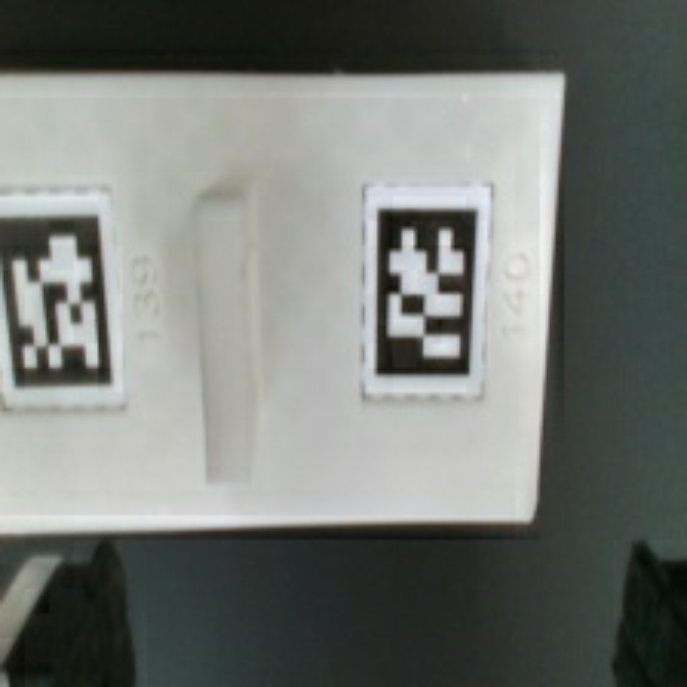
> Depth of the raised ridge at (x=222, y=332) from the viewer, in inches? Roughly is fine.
That's 3 inches.
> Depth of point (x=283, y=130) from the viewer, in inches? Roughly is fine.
That's 4 inches.
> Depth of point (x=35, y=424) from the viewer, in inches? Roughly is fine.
That's 4 inches.
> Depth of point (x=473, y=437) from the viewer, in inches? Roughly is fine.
That's 4 inches.
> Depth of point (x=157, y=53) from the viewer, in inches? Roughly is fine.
That's 4 inches.
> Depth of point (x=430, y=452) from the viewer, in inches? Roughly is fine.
That's 4 inches.
